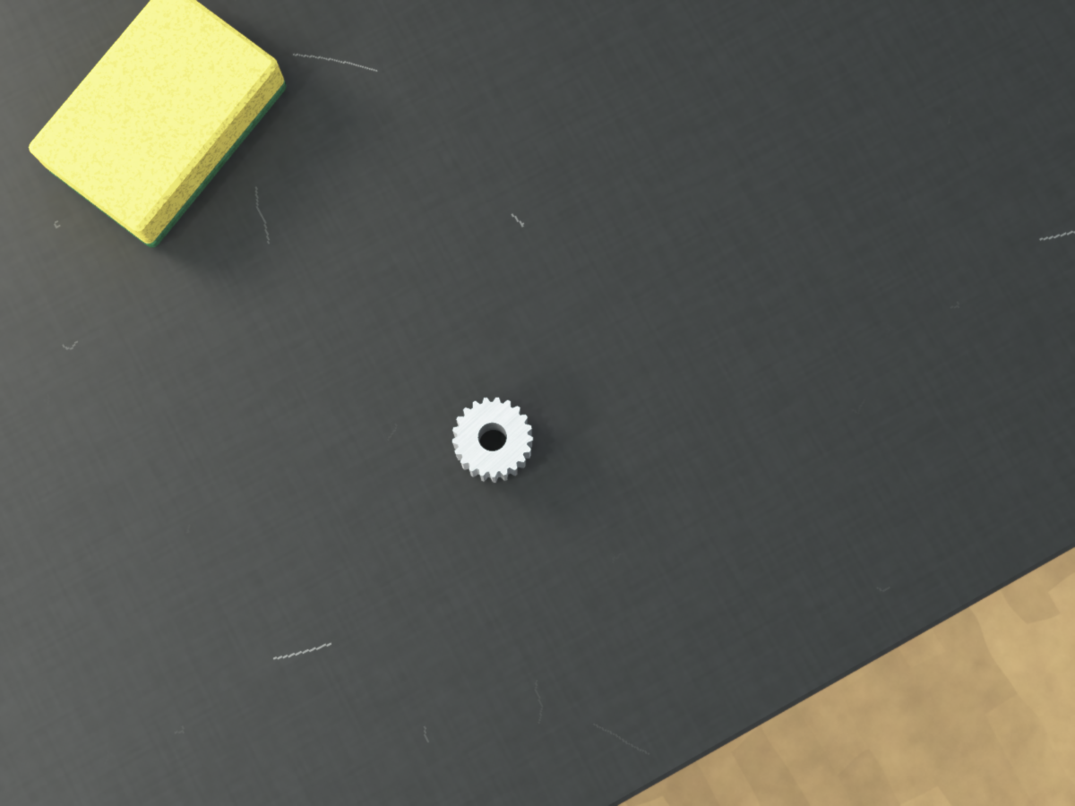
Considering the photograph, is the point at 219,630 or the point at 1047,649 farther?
the point at 1047,649

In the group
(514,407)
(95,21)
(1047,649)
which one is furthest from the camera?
(1047,649)

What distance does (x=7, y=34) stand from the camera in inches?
27.30

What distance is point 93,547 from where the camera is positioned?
66.0 centimetres

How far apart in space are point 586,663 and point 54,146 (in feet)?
0.951

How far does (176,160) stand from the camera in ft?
2.151

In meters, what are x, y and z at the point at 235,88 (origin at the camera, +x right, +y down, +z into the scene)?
(-0.119, -0.124, 0.660)

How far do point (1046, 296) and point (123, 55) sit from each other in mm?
382

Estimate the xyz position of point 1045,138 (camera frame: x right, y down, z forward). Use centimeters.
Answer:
(20.9, -10.9, 68.8)

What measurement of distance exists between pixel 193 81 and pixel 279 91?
0.039 metres

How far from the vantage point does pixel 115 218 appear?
66.4 cm

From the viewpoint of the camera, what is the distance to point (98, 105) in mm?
659

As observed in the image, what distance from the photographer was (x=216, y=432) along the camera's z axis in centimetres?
66.7

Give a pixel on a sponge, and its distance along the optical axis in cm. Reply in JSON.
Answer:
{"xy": [159, 115], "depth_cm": 65.8}

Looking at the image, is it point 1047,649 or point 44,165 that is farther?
point 1047,649

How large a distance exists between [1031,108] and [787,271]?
0.404 ft

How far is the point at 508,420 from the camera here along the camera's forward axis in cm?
64.8

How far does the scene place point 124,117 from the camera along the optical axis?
2.160 ft
